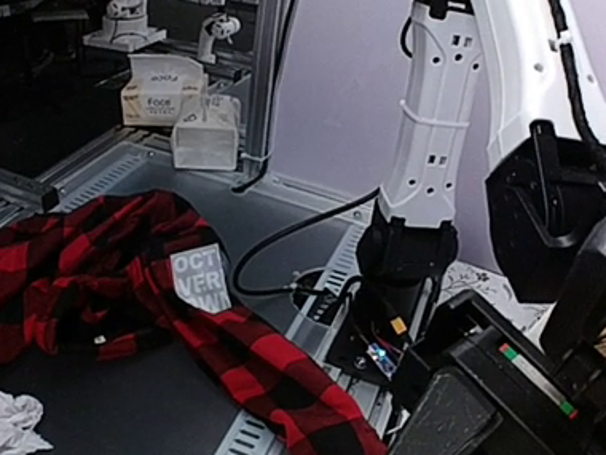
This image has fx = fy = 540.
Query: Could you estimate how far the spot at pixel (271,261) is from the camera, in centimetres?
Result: 65.4 centimetres
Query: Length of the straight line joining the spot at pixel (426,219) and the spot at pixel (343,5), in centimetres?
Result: 33.0 centimetres
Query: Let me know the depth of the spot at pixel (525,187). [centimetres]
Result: 24.9 centimetres
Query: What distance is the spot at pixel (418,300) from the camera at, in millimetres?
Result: 533 millimetres
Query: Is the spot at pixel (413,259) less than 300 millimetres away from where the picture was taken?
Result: no
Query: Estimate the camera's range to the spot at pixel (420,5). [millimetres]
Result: 390 millimetres
